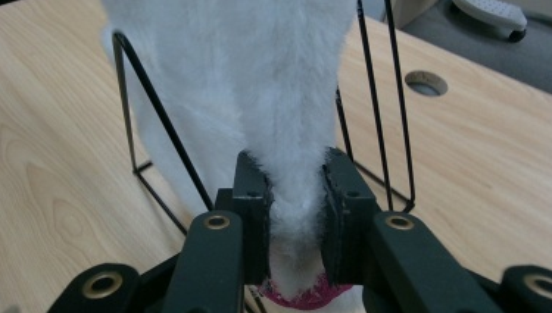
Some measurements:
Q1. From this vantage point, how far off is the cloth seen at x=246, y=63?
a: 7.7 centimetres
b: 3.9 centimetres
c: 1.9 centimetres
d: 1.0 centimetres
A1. a

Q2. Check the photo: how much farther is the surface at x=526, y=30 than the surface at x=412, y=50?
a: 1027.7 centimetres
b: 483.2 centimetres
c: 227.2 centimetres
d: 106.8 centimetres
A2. d

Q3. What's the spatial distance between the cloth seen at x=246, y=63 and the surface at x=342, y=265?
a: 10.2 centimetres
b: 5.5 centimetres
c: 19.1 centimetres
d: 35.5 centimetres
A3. b

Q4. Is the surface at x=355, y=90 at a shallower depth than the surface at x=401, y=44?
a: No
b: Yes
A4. b

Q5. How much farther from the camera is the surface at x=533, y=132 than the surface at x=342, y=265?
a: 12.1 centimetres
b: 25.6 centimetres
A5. b

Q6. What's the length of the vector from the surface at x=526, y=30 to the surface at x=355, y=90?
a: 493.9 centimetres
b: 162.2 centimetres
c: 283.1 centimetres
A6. b

